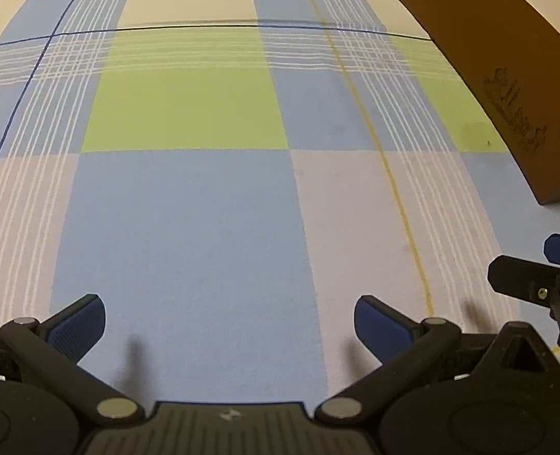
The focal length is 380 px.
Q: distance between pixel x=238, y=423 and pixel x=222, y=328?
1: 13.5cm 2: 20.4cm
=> 1: 13.5cm
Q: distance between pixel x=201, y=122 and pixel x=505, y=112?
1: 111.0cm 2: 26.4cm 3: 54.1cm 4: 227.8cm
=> 2: 26.4cm
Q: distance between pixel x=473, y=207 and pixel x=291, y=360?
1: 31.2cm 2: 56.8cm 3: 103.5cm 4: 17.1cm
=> 4: 17.1cm
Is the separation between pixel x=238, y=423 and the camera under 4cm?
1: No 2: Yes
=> 1: No
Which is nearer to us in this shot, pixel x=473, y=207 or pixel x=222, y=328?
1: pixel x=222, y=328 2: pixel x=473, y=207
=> 1: pixel x=222, y=328
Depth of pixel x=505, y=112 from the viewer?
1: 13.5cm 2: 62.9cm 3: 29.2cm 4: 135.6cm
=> 3: 29.2cm
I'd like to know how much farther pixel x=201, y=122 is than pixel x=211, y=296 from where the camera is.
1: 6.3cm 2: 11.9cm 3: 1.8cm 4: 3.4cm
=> 1: 6.3cm
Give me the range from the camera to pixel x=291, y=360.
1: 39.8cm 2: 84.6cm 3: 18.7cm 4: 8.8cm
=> 3: 18.7cm
